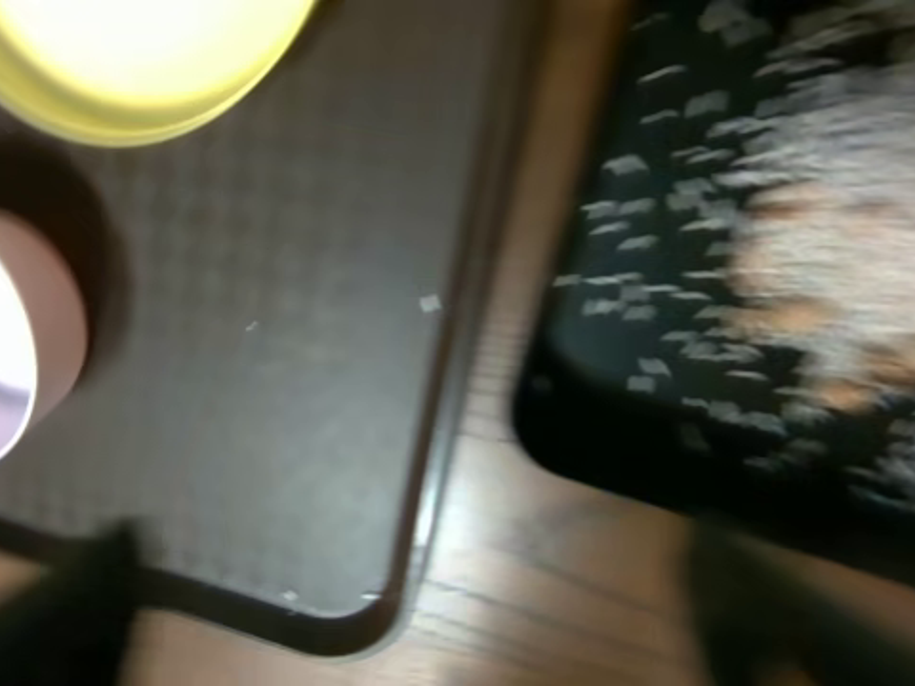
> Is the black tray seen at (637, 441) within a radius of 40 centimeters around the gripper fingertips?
Yes.
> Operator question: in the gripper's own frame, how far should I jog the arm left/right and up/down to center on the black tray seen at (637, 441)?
Right 9.4 centimeters, then down 6.8 centimeters.
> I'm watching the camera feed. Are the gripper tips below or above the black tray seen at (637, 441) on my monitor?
Below.
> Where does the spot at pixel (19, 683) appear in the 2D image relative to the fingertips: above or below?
Below.
